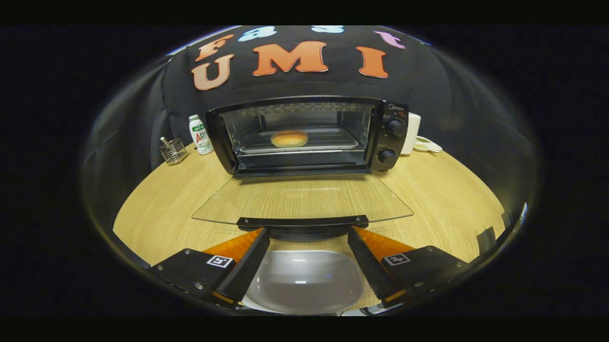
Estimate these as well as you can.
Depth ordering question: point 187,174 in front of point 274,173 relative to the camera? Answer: No.
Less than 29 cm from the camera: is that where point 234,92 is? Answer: No.
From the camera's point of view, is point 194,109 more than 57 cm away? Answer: Yes.
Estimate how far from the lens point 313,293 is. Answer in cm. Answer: 12.0
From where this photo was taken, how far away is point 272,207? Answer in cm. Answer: 26.0
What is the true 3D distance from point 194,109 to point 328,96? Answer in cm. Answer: 104.5
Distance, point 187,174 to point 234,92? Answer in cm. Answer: 64.2
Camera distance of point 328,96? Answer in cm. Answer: 21.7
